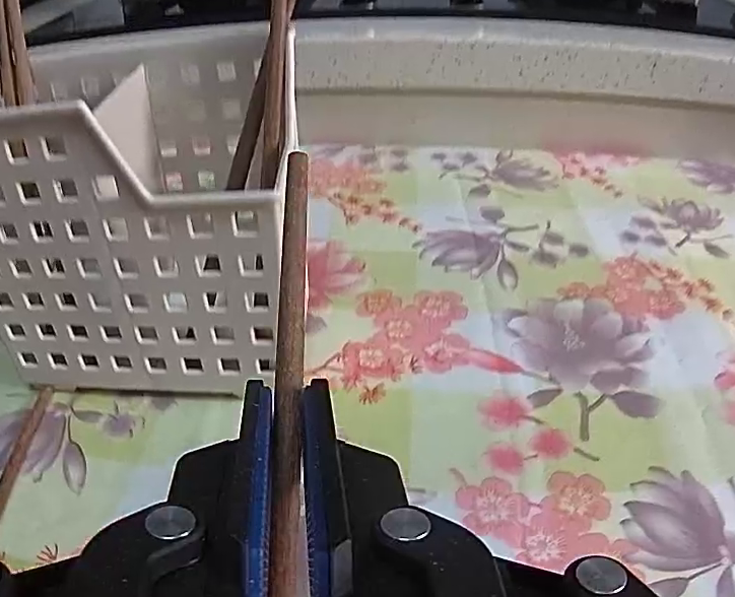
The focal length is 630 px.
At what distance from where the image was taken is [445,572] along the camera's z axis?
71mm

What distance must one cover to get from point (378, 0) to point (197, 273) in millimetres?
400

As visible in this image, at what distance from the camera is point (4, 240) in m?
0.227

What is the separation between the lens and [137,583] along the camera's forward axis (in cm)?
6.5

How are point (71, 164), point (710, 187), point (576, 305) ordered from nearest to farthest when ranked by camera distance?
point (71, 164)
point (576, 305)
point (710, 187)

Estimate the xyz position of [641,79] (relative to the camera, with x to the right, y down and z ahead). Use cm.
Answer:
(21.7, -16.3, 43.3)

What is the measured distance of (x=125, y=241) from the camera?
0.227 meters

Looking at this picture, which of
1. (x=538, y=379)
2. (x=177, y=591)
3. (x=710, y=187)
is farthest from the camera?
(x=710, y=187)

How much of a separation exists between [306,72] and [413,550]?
43.1cm

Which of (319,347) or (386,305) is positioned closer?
(319,347)

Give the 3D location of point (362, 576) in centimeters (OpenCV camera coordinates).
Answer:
(0.0, 3.5, 7.4)

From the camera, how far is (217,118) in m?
0.276

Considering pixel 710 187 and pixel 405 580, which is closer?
pixel 405 580

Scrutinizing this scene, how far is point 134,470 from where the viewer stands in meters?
0.250

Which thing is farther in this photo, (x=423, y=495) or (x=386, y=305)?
(x=386, y=305)

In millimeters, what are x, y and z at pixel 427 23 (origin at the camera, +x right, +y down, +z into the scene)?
(53, -218, 468)

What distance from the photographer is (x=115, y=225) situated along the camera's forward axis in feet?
0.741

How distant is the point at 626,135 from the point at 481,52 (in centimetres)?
14.7

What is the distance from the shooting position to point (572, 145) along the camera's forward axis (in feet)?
1.602

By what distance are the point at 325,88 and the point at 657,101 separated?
0.271 m

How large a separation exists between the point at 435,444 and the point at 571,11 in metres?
0.432

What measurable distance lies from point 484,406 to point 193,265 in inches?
5.62

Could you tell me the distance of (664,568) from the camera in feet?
0.679
